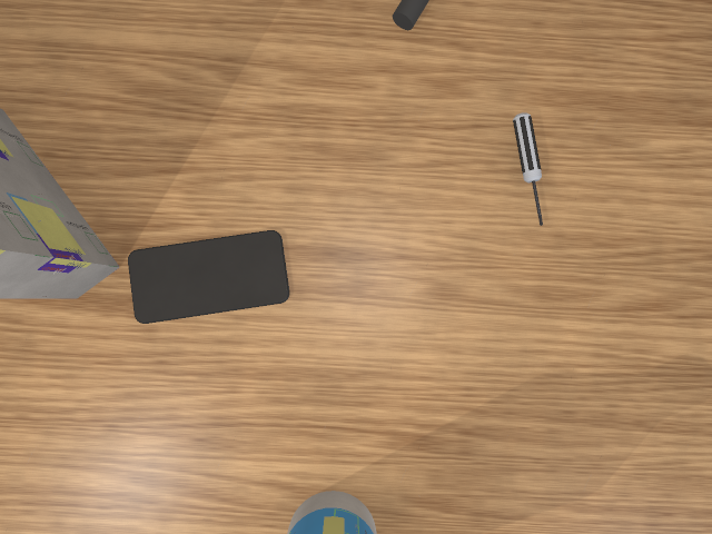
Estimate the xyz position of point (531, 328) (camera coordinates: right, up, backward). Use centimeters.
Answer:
(18.1, -6.4, -50.2)

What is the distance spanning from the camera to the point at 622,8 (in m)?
0.527

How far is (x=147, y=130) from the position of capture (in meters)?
0.507

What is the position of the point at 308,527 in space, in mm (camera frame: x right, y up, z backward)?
(-40, -223, -416)

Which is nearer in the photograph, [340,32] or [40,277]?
[40,277]

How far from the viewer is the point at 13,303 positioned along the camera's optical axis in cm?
49.2

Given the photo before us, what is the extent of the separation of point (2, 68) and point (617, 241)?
2.192ft

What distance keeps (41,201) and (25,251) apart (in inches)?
4.14

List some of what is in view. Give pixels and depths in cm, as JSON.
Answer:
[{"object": "phone", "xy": [208, 276], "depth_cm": 49.0}, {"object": "screwdriver", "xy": [528, 154], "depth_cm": 49.5}]

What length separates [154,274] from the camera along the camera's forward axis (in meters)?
0.489

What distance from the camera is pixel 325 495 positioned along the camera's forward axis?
0.476 m

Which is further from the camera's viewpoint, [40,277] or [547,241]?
[547,241]

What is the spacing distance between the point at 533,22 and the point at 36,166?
0.534m

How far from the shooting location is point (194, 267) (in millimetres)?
490

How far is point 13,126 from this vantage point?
500 mm

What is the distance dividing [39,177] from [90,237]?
0.237ft

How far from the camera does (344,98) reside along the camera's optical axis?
514 millimetres

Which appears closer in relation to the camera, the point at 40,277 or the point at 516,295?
the point at 40,277
